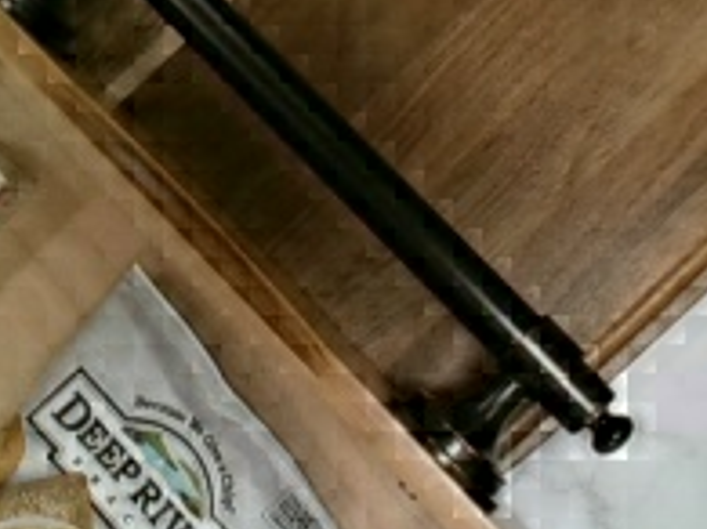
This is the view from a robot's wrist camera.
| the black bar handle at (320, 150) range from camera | 39.0 cm |
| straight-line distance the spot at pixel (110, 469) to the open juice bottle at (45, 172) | Not in this picture |
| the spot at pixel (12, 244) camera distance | 45.6 cm |
